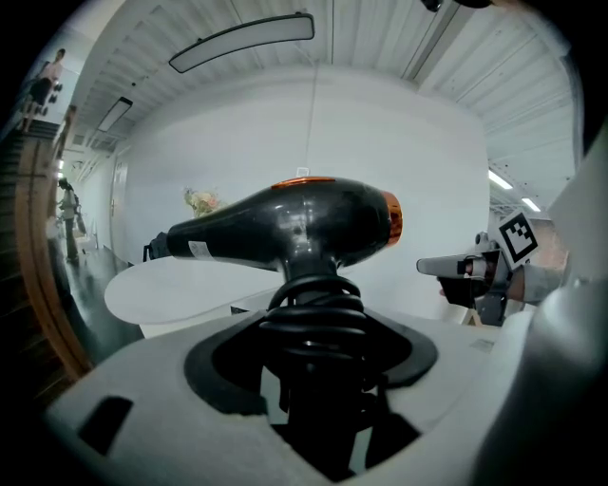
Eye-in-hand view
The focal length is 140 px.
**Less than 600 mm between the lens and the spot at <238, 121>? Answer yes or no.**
no

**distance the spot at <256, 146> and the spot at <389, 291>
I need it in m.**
Roughly 1.686 m.

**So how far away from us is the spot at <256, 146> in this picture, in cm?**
About 107.8 cm.

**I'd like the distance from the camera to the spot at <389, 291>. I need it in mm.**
About 1057 mm from the camera.

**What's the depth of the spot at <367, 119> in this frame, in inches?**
I'd say 35.8 in.

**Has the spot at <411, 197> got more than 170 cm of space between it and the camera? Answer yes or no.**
no

